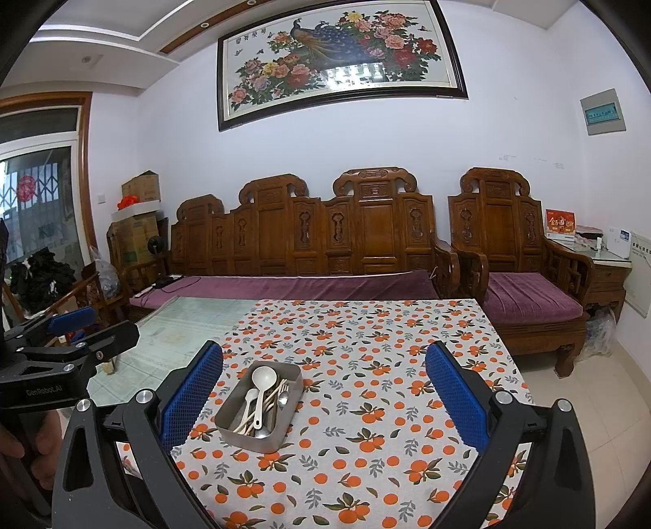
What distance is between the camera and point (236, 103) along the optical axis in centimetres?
151.0

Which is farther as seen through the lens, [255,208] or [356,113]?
[255,208]

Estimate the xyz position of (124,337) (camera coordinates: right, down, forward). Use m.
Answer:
(-0.128, 0.041, 0.119)

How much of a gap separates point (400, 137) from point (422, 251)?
0.730m

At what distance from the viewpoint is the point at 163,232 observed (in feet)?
6.564

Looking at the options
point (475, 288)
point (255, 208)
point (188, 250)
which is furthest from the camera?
point (188, 250)

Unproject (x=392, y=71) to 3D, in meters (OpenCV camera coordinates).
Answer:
(0.449, -1.323, 1.191)

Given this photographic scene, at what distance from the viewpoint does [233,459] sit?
1.097 ft

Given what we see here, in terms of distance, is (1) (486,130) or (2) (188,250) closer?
(1) (486,130)

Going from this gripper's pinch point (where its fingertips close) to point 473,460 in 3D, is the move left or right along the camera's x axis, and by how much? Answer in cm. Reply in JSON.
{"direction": "right", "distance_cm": 24.5}

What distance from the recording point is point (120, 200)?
180.2 cm

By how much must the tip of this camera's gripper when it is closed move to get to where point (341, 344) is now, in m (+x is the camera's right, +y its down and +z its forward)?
(0.048, 0.155, 0.544)

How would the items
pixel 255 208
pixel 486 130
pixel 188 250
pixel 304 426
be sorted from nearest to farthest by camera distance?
1. pixel 304 426
2. pixel 486 130
3. pixel 255 208
4. pixel 188 250

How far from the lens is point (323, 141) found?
1.482m

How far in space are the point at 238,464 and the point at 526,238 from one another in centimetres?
177.9

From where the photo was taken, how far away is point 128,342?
0.122 m

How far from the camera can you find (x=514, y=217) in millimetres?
1217

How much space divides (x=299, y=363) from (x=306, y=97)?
163.6cm

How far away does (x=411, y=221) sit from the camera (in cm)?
142.8

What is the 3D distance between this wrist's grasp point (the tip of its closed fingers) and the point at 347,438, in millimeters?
358

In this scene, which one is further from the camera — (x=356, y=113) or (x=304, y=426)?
(x=356, y=113)

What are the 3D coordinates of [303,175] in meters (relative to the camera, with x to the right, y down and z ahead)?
(-0.136, -0.660, 1.587)

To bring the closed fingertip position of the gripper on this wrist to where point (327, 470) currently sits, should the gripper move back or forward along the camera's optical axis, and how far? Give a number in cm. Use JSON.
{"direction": "forward", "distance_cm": 18.7}

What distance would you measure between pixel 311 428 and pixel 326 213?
4.423ft

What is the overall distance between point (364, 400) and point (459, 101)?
1734 millimetres

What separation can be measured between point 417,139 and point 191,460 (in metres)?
1.762

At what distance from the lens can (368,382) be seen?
0.514 m
